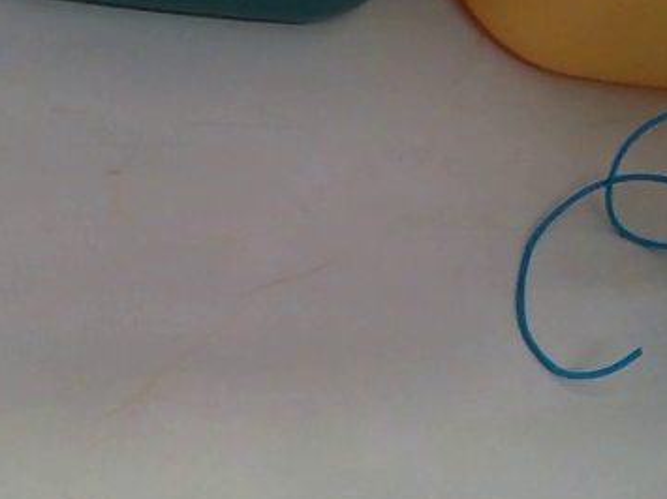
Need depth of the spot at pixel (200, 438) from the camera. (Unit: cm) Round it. 16
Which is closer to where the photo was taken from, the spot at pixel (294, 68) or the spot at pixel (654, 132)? spot at pixel (294, 68)
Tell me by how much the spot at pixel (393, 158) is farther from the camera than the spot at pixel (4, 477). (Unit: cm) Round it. 8
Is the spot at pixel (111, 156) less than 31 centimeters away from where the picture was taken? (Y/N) Y
